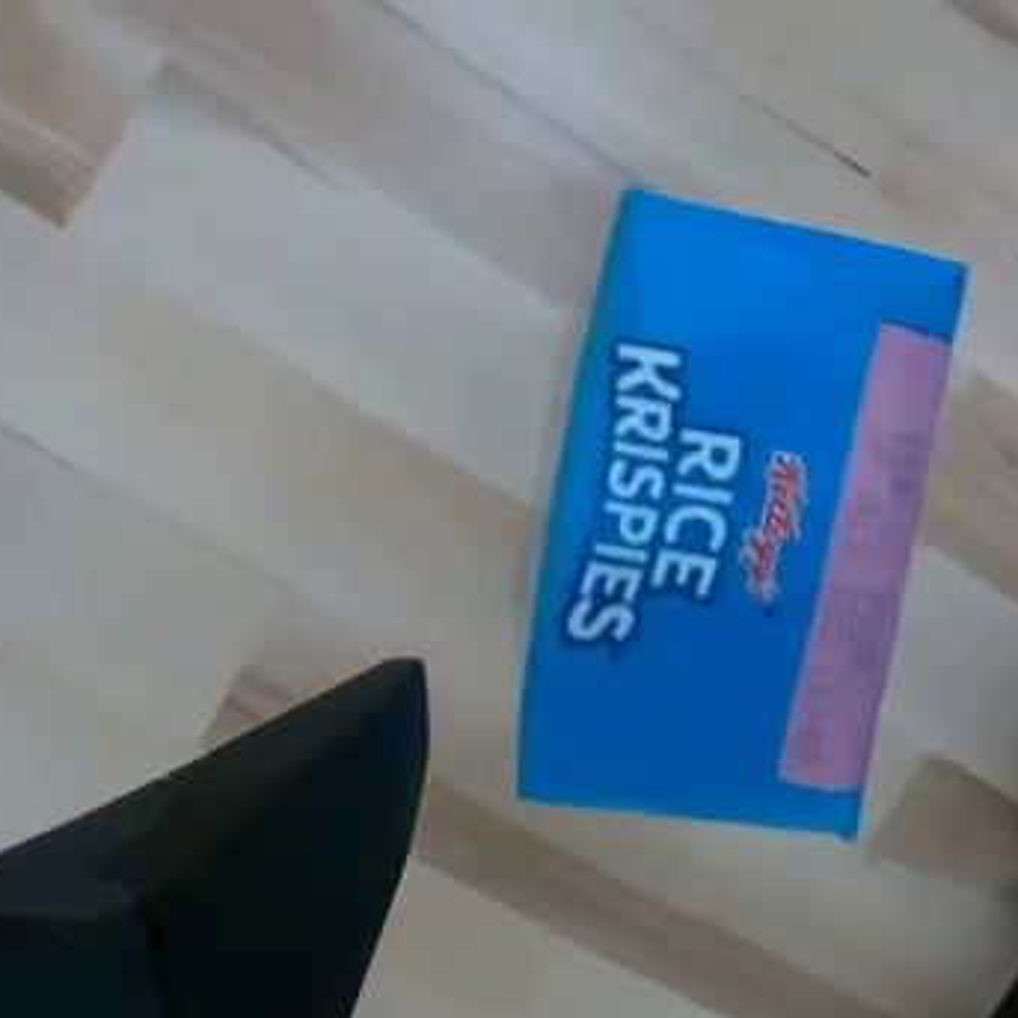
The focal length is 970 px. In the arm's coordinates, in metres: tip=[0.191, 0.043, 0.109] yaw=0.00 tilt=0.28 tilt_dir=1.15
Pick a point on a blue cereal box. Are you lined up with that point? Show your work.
Blue cereal box: pixel (746, 455)
Spot straight below the gripper: (746, 700)
Gap right in the picture ≈ 0.000 m
Gap up in the picture ≈ 0.029 m
Picture right, in the arm's axes = (cos(yaw), sin(yaw)) = (cos(0.00), sin(0.00)) = (1.000, 0.000)
Picture up, in the arm's axes = (-sin(yaw), cos(yaw)) = (0.000, 1.000)
Move = gap right * picture right + gap up * picture up = 0.000 * (1.000, 0.000) + 0.029 * (0.000, 1.000) = (0.000, 0.029) m
New position = tip + move = (0.191, 0.043) + (0.000, 0.029) = (0.191, 0.072) m
Distance to move = sqrt(0.000^2 + 0.029^2) = 0.029 m
Lined up (within 0.02 m)? 0.029 >= 0.02, so no
